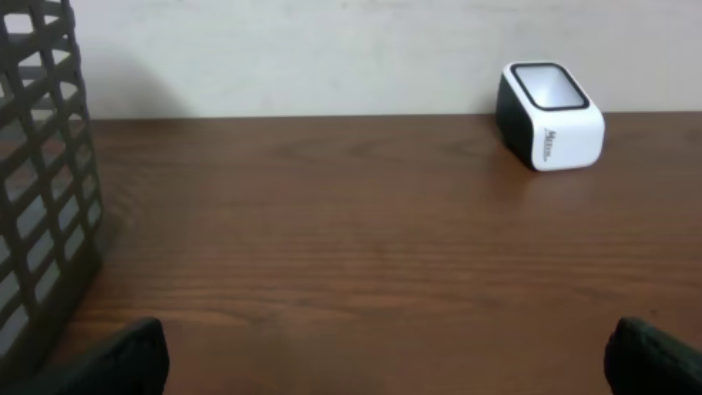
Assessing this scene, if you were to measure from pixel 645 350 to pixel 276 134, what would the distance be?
51.0cm

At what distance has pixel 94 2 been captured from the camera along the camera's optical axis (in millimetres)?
516

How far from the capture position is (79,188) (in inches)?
12.47

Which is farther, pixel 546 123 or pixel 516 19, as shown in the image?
pixel 516 19

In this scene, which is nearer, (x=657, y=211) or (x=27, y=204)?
(x=27, y=204)

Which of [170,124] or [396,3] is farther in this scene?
[170,124]

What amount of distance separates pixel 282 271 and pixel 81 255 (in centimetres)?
13.6

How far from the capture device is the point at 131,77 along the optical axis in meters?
0.563

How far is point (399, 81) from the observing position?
23.05 inches

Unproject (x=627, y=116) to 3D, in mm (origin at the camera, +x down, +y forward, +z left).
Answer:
(-114, 617, -389)

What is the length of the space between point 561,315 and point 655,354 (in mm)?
271

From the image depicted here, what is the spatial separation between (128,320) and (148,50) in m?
0.348

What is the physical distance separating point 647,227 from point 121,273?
44.7 cm

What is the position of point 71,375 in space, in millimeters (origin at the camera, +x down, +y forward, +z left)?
(27, 73, 42)

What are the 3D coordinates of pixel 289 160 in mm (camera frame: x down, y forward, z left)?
(-40, 506, 65)

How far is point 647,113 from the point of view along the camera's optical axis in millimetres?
628

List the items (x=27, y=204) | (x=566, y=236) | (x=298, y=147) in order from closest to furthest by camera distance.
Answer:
(x=27, y=204)
(x=566, y=236)
(x=298, y=147)

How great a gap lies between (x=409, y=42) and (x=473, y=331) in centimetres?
37.5

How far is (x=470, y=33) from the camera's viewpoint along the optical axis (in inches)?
21.92

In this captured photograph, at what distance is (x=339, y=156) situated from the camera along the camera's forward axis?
0.515 meters

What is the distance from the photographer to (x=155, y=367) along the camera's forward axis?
9.7cm

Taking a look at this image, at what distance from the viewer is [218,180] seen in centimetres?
47.2

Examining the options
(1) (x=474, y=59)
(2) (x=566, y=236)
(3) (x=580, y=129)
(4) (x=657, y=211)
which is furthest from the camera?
(1) (x=474, y=59)
